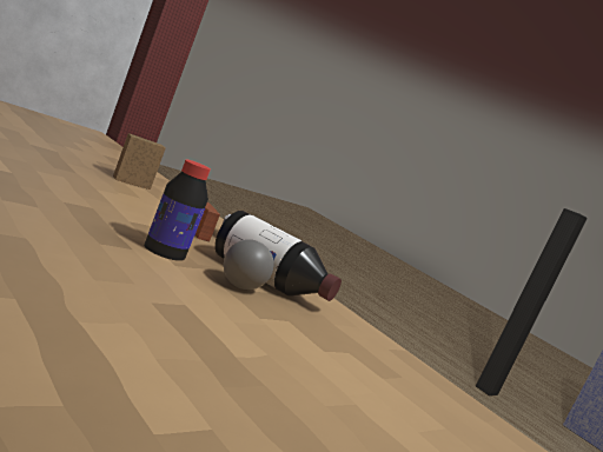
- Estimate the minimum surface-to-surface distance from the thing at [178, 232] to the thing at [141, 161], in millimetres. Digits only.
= 294
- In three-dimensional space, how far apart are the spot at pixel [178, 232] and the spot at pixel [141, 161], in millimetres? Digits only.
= 347
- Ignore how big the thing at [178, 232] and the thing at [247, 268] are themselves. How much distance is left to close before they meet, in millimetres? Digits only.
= 45
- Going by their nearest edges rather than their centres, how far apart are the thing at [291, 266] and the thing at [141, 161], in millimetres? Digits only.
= 276
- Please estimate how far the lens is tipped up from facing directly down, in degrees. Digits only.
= 81
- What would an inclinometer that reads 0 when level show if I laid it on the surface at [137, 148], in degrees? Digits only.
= 90
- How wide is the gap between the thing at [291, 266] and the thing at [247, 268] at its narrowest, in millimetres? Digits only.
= 7
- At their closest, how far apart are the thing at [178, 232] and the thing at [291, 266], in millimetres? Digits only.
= 39
